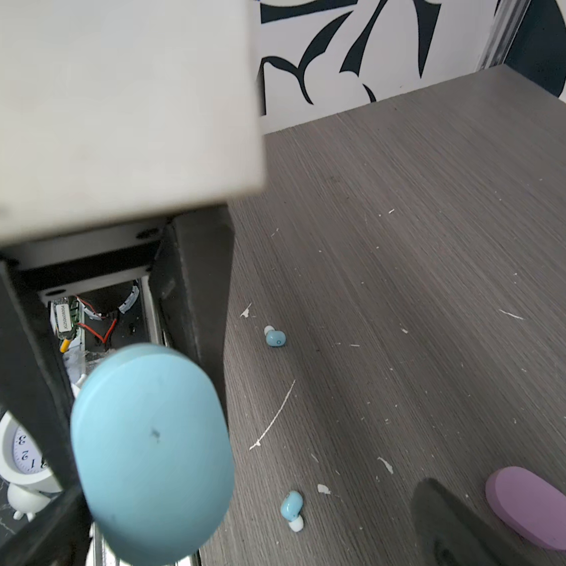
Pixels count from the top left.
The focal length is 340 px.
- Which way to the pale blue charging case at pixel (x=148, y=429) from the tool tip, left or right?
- Left.
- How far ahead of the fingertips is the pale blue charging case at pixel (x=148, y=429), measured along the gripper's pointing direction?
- 8 mm.
